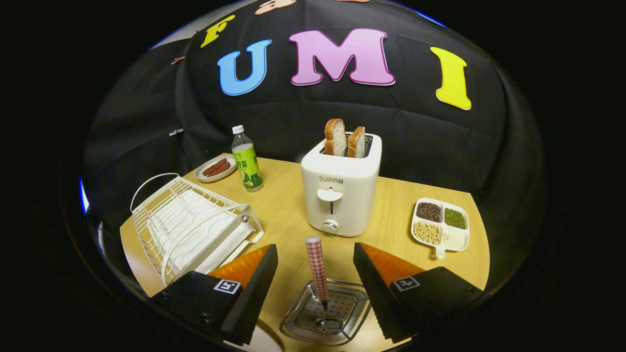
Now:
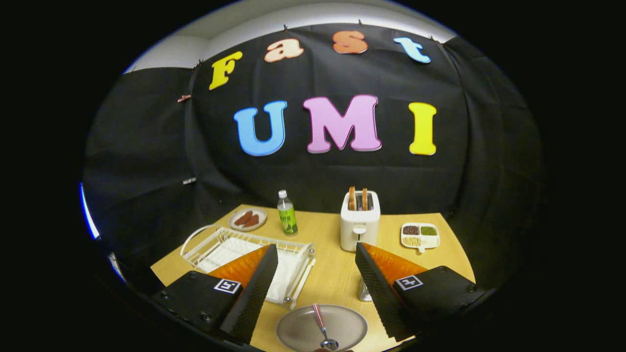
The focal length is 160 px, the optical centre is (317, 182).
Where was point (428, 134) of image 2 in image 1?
[460, 84]
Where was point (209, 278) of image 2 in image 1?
on the gripper
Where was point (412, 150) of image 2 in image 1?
[439, 97]
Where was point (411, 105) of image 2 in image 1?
[433, 48]
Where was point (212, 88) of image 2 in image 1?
[203, 46]
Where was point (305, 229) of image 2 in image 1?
[272, 185]
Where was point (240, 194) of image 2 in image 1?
[226, 143]
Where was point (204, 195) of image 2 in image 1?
[192, 145]
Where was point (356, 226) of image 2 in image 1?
[325, 184]
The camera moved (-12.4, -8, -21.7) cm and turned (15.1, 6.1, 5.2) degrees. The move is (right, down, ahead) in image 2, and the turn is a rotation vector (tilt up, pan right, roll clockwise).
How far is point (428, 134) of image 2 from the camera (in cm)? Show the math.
Same point in image 1: (460, 84)
Lens distortion: too large to triangulate
Estimated depth ≈ 61.5 cm
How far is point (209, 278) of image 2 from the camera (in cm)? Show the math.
Same point in image 1: it moves with the camera, so can't triangulate
Estimated depth ≈ 6.2 cm
